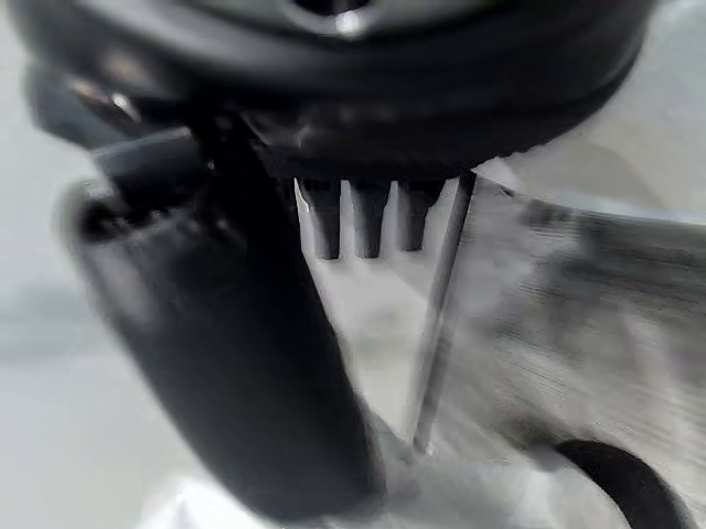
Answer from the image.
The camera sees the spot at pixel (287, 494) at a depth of 7.4 cm.
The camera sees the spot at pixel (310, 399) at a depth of 6.5 cm.
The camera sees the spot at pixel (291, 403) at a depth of 6.3 cm.
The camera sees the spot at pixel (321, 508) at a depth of 7.8 cm.
